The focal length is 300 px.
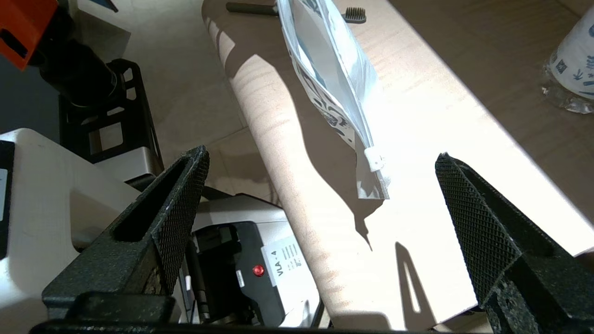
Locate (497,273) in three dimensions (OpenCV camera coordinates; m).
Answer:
(0.055, 0.029, 0.081)

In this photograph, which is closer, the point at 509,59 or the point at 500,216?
the point at 500,216

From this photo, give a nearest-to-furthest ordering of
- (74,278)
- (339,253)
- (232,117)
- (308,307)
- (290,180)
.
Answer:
1. (74,278)
2. (339,253)
3. (290,180)
4. (308,307)
5. (232,117)

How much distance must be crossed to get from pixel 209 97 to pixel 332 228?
1.245 m

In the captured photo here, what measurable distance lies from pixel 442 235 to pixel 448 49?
200mm

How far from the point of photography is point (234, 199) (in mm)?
849

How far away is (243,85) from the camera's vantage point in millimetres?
346

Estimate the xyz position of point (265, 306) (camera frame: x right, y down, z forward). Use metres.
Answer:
(-0.076, 0.339, 0.717)

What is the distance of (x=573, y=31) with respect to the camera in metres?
0.239

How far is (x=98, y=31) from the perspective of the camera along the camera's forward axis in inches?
67.95

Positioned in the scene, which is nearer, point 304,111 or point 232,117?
point 304,111

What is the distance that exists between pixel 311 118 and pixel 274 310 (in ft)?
1.869

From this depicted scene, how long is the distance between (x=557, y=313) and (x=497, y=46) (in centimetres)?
33.1

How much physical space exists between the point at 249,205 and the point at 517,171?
667 millimetres

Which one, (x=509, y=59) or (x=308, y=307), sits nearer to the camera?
(x=509, y=59)

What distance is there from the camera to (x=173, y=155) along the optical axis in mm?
1266

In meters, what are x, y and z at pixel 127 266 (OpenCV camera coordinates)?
(-0.038, 0.022, 0.066)

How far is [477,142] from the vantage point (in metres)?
0.269

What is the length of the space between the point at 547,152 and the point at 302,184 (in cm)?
21.4

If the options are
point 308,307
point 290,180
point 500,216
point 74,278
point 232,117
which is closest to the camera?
point 74,278

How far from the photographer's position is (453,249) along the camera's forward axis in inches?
9.23

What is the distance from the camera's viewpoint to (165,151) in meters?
1.279

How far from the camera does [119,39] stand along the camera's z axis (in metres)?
1.658
